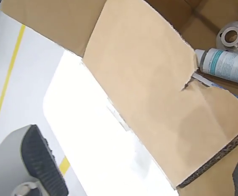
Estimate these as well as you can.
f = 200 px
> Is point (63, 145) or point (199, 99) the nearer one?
Point (199, 99).
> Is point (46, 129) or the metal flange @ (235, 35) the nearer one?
The metal flange @ (235, 35).
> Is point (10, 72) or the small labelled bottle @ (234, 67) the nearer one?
The small labelled bottle @ (234, 67).
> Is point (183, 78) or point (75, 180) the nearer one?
Point (183, 78).
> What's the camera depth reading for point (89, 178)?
Roughly 552mm.
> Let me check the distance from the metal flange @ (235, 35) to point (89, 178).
Roughly 483mm.
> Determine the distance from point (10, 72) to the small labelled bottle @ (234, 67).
Roughly 2648mm.
